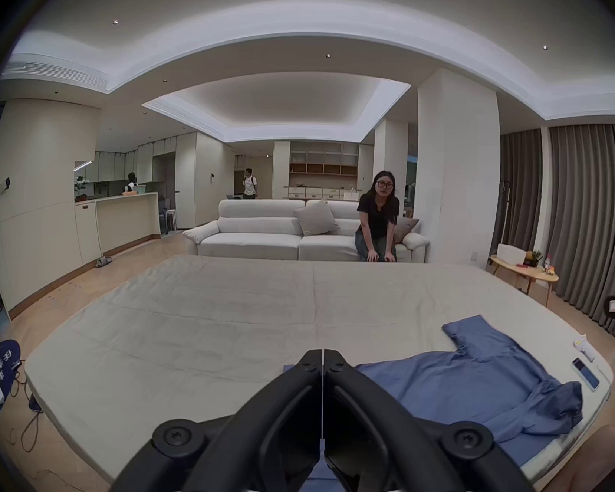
The camera sees the point at (267, 335) at a depth of 0.42 m.
Between the point at (272, 253) and the point at (309, 229), the one more in the foreground is the point at (272, 253).
The point at (203, 392) is at a depth of 0.25 m.
Going straight from the point at (428, 255) to the point at (309, 229) covers 1.24 m.
